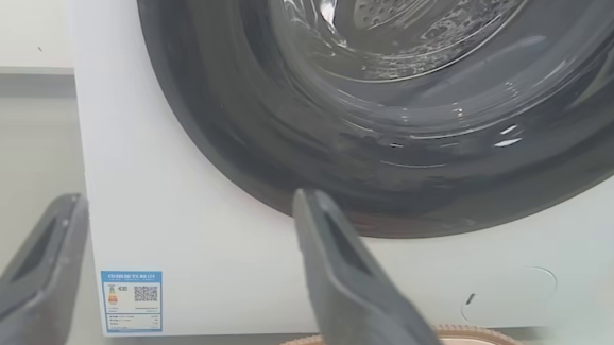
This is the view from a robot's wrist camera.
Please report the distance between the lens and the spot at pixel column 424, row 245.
About 60.6 cm.
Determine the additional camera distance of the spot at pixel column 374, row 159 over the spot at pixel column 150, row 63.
About 7.5 cm.
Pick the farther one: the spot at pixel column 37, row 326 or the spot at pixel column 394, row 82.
The spot at pixel column 394, row 82.
